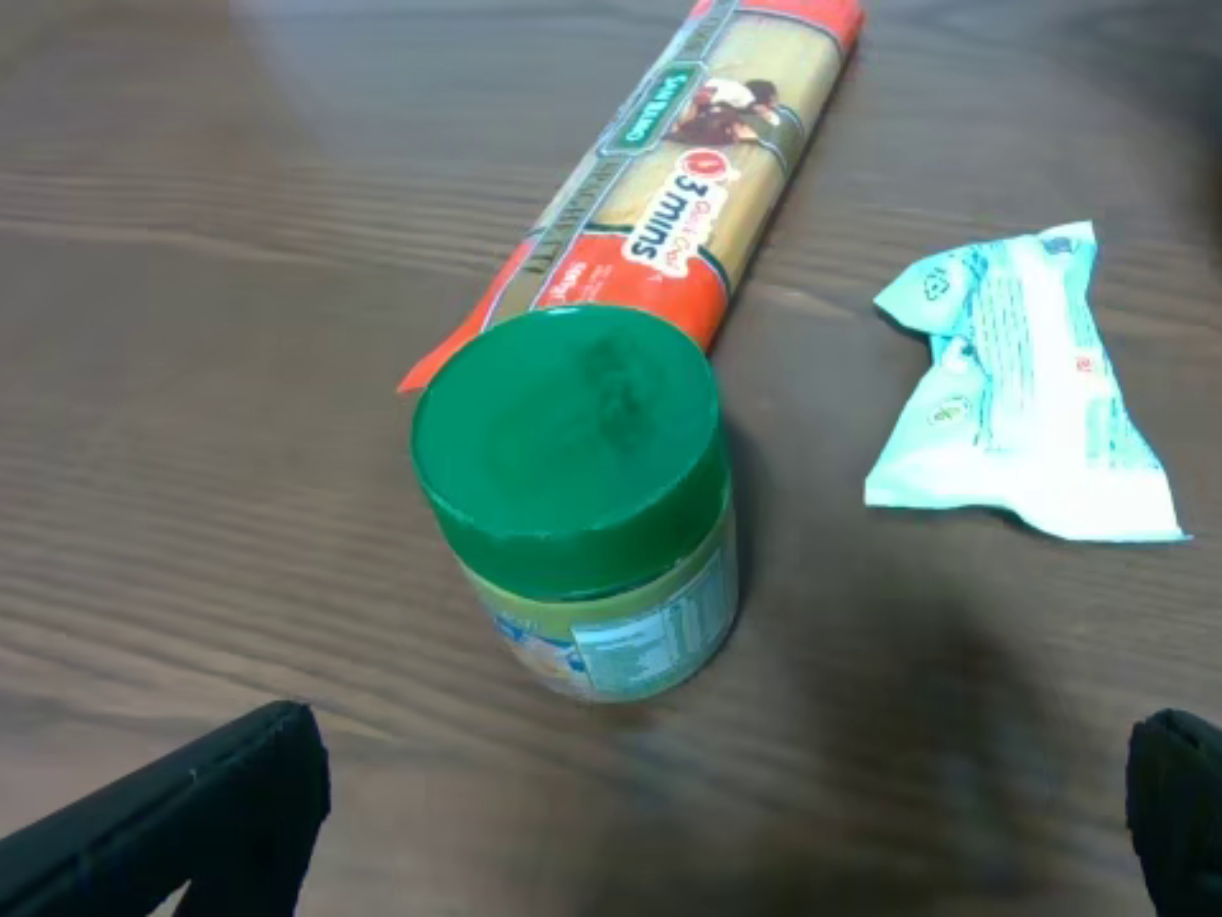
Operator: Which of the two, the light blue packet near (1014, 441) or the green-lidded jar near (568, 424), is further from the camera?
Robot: the light blue packet
